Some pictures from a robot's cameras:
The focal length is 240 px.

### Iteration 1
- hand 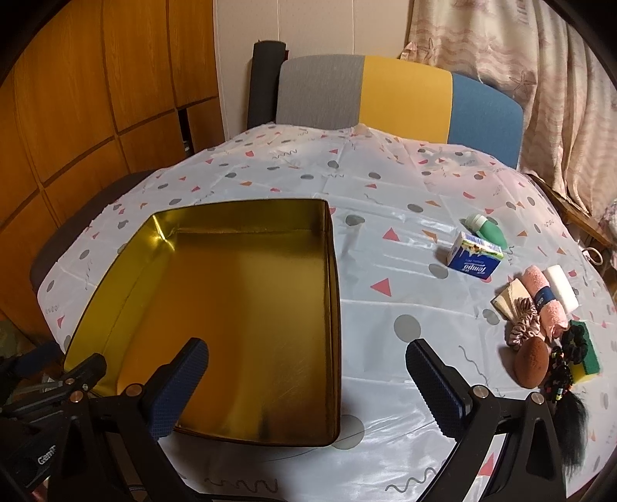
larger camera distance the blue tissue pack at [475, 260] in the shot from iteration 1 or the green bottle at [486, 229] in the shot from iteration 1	the green bottle

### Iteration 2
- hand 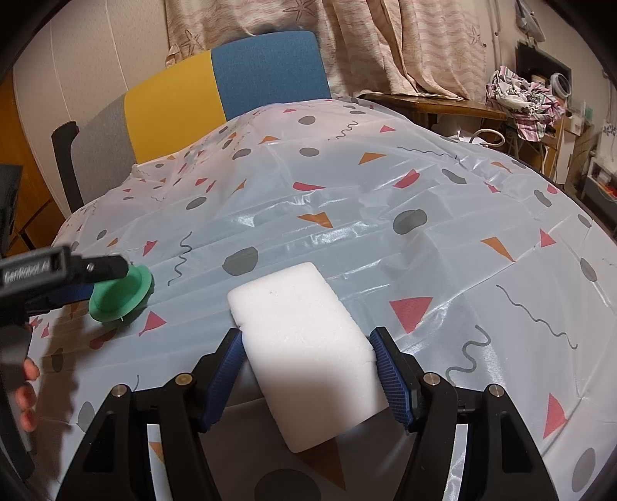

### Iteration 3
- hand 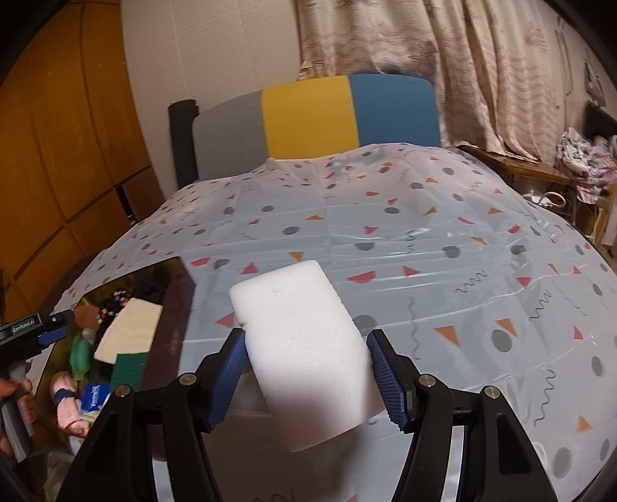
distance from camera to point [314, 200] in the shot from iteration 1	29.7cm
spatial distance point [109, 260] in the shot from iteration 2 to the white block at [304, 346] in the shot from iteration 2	14.7cm
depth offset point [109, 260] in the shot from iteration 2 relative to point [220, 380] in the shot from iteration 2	4.7cm
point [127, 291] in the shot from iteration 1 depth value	25.5cm
